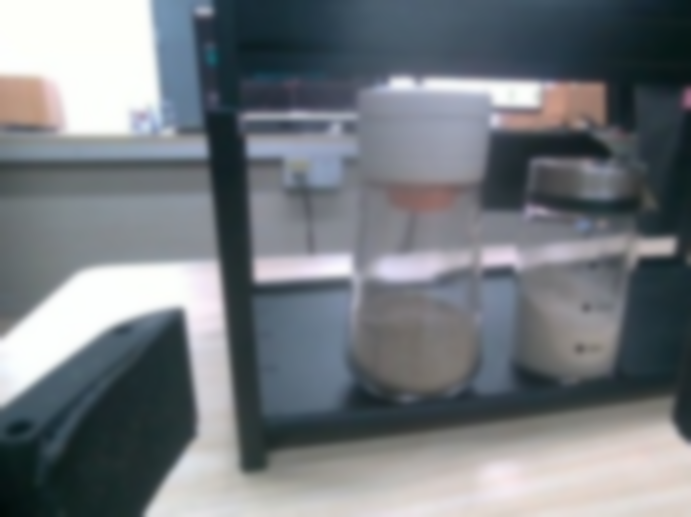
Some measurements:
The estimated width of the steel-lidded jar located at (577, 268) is 6.6 centimetres.
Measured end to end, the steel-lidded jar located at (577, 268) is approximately 12.8 centimetres.
